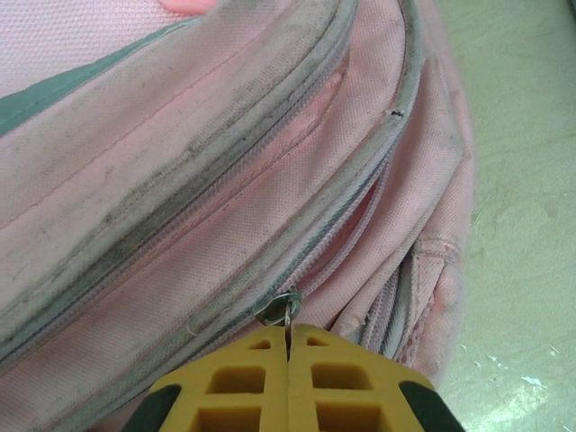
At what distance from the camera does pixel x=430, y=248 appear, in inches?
5.0 inches
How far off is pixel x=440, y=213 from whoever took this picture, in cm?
13.0 centimetres
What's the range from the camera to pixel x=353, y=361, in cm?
7.2 centimetres
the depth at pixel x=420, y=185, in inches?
4.9 inches
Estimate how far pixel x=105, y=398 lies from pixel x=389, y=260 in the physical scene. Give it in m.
0.099 metres
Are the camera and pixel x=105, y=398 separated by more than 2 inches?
Yes
